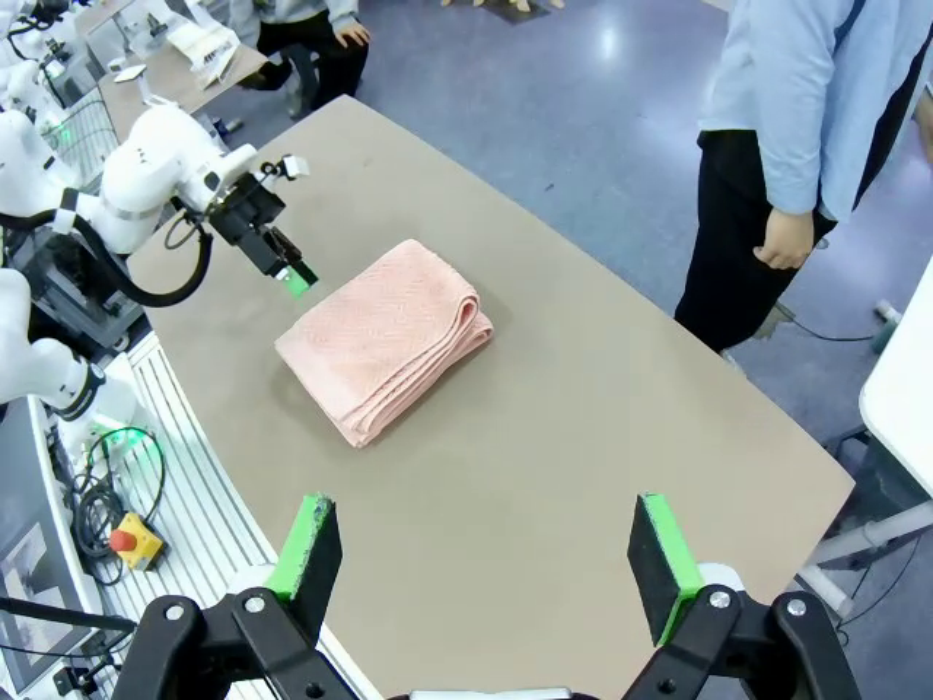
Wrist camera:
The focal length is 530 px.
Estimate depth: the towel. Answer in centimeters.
approximately 66.7 cm

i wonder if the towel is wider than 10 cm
yes

